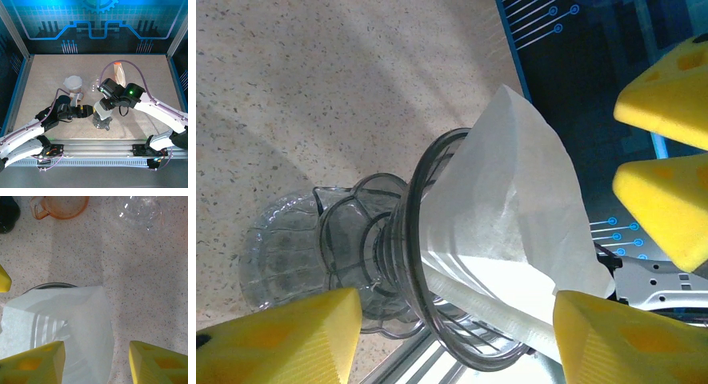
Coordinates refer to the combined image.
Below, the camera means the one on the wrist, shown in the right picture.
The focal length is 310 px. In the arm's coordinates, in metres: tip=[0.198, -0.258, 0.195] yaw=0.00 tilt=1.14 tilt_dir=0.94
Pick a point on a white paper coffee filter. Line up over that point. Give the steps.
White paper coffee filter: at (516, 201)
Where the gripper would land: (426, 306)
Gap right in the picture ≈ 0.015 m
Gap up in the picture ≈ 0.034 m
Picture right, in the arm's axes = (cos(yaw), sin(yaw)) = (cos(0.00), sin(0.00)) = (1.000, 0.000)
Picture up, in the arm's axes = (-sin(yaw), cos(yaw)) = (0.000, 1.000)
Move = gap right × picture right + gap up × picture up = 0.015 × (1.000, 0.000) + 0.034 × (0.000, 1.000) = (0.015, 0.034) m
Goal = tip + move = (0.198, -0.258) + (0.015, 0.034) = (0.213, -0.224) m
Distance to move = √(0.015² + 0.034²) = 0.037 m
Lined up already (within 0.02 m)? 0.037 ≥ 0.02, so no
